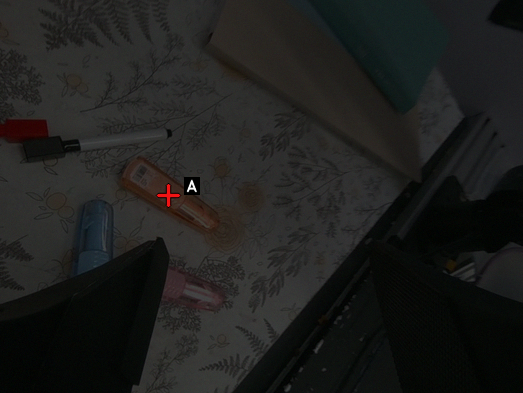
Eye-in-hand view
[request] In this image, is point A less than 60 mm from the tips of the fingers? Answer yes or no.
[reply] No
